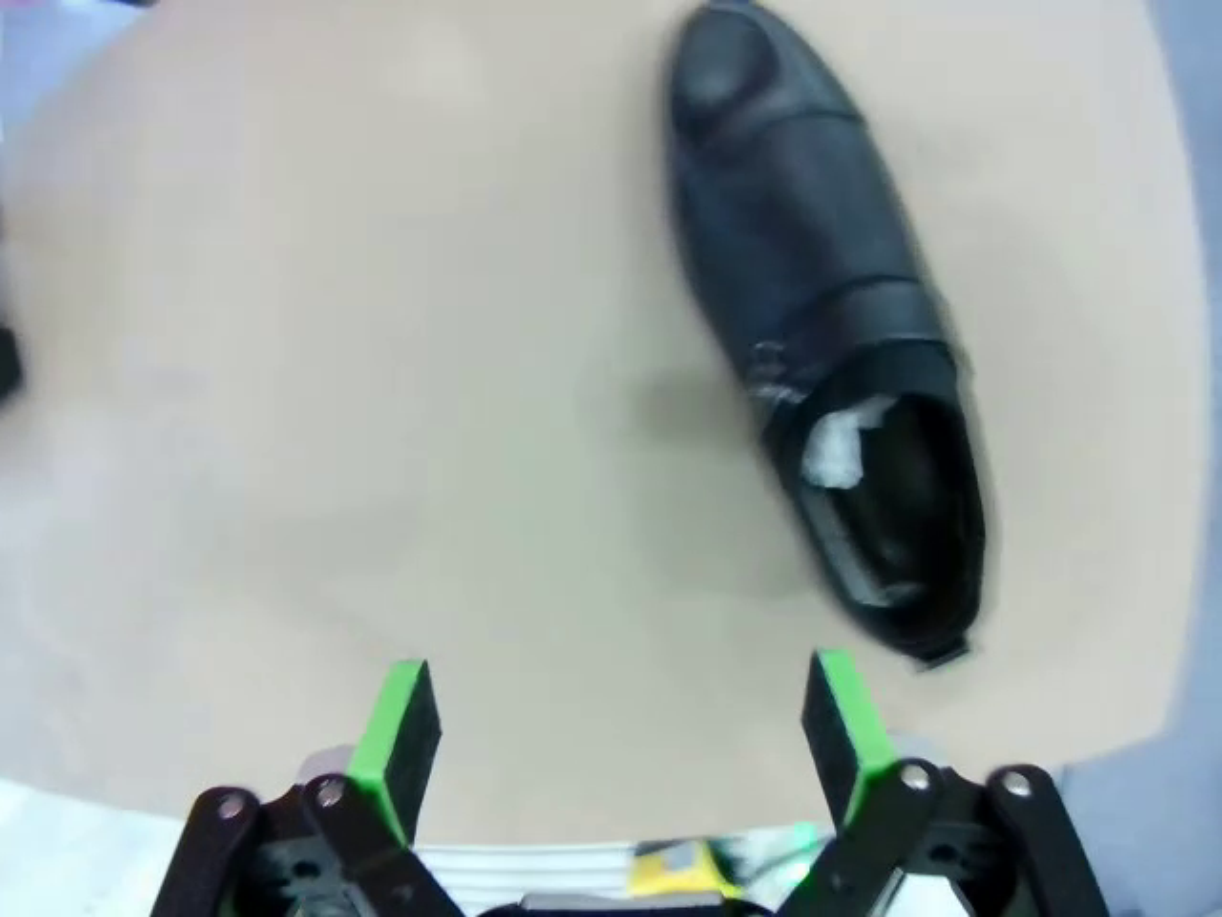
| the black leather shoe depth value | 22 centimetres |
